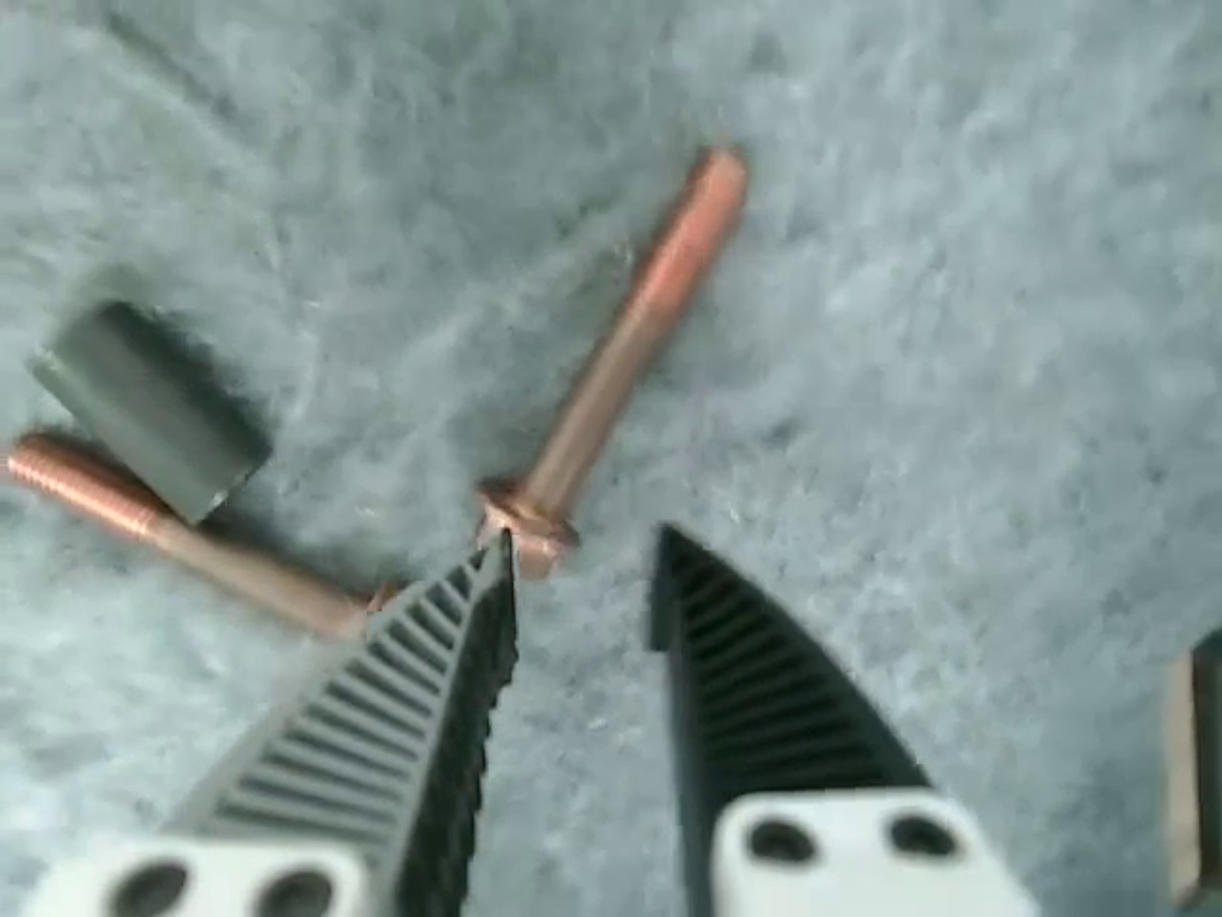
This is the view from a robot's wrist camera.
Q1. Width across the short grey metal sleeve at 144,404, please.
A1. 0.8 inches

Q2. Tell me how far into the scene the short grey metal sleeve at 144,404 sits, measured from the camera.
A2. 5.5 inches

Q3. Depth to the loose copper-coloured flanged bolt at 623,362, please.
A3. 5.4 inches

